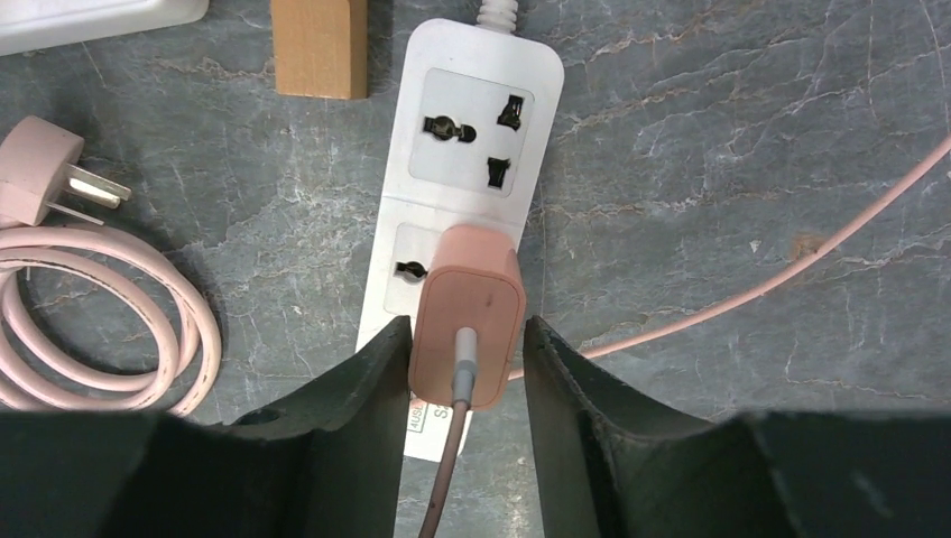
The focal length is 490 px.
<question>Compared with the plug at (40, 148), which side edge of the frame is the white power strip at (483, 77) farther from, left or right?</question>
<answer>left</answer>
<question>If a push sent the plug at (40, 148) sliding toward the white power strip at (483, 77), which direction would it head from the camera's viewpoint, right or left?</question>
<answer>right</answer>
